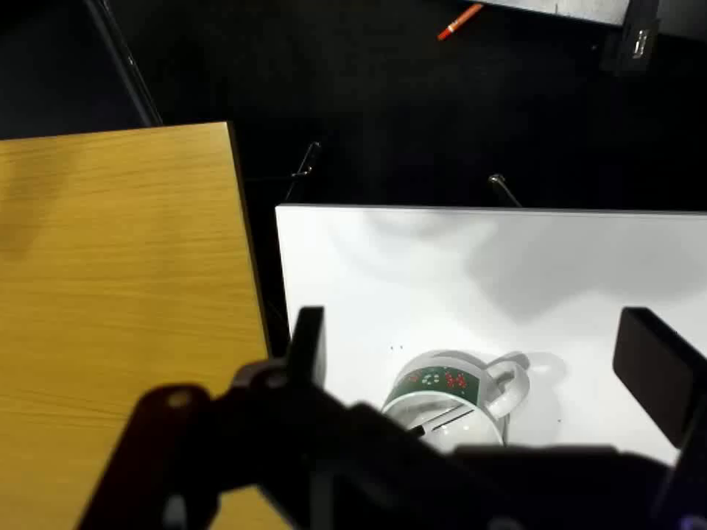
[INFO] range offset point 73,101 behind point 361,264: 437 millimetres
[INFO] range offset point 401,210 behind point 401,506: 430 millimetres
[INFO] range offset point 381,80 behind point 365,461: 1208 millimetres
